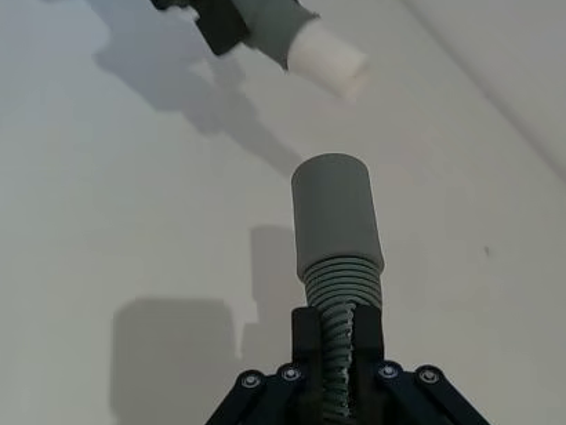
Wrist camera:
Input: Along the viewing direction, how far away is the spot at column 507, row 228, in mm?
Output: Somewhere near 392 millimeters.
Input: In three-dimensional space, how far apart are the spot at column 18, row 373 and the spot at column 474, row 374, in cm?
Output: Straight line: 24 centimeters.
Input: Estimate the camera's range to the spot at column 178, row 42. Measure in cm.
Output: That's 40 centimeters.
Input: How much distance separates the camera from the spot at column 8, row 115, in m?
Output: The camera is 0.32 meters from the spot at column 8, row 115.
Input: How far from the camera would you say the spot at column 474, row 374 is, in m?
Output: 0.31 meters from the camera.
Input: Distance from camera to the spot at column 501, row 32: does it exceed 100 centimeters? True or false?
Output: False
